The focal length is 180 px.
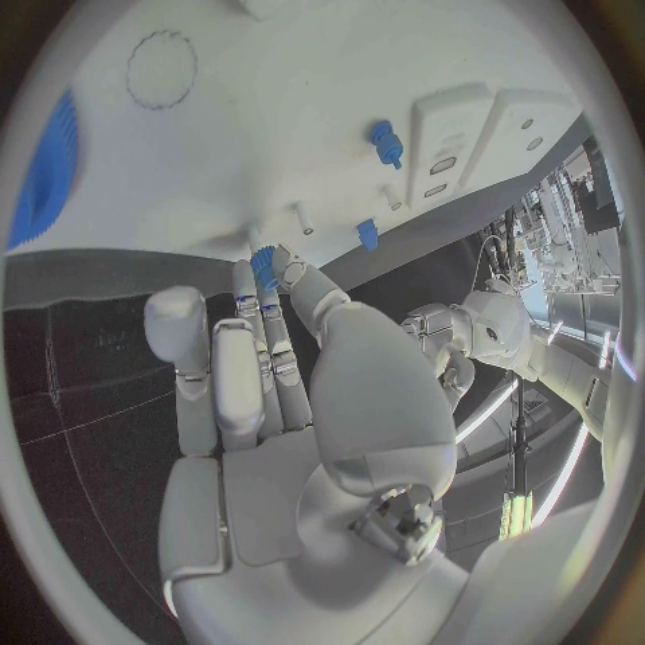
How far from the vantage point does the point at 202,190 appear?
0.07 metres

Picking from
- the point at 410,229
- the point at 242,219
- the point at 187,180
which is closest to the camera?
the point at 187,180

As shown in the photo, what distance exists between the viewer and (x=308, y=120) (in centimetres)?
6.3

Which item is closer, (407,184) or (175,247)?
(175,247)

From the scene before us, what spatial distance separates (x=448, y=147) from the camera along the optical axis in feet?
0.28

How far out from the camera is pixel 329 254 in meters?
0.25

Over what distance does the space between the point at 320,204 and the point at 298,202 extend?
0.069 feet

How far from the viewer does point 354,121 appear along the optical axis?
0.226 feet

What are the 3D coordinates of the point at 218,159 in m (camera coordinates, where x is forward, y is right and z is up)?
(0.063, -0.046, 0.060)

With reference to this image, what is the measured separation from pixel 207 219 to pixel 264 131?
6.0cm

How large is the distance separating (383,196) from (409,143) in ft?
0.20

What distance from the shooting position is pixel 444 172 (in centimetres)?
11.1

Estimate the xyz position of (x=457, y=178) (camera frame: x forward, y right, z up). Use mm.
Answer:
(122, 136, 112)

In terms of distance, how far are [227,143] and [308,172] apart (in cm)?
5.1

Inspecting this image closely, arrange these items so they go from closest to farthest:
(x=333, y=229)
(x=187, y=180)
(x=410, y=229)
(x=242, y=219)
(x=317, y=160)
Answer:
(x=187, y=180)
(x=317, y=160)
(x=242, y=219)
(x=333, y=229)
(x=410, y=229)

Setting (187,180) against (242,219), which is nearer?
(187,180)

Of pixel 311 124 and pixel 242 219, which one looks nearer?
pixel 311 124

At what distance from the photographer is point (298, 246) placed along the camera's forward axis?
190 mm

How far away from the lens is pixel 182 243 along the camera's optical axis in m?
0.10

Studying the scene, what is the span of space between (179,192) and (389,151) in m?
0.11

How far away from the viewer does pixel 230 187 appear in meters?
0.08

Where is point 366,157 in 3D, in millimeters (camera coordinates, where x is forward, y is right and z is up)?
(96, 32, 85)

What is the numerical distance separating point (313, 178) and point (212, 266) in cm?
11.3
